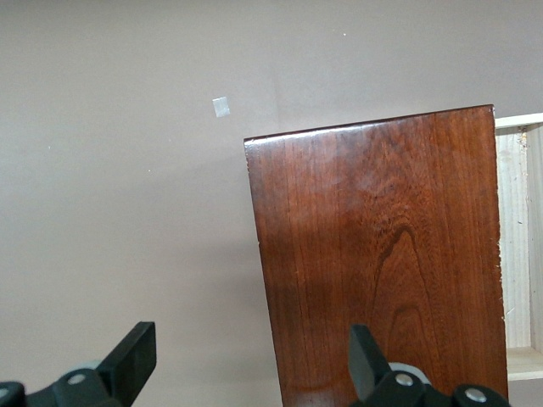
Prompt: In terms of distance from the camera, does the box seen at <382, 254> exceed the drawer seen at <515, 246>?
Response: nope

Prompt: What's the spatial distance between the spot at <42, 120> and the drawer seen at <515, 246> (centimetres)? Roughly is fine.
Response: approx 77 centimetres

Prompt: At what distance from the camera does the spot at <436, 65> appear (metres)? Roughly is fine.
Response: Its depth is about 0.52 metres.

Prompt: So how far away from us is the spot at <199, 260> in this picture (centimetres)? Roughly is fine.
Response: It's about 59 centimetres away.

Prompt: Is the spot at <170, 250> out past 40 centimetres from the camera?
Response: yep

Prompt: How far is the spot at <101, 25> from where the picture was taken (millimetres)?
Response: That's 543 millimetres.

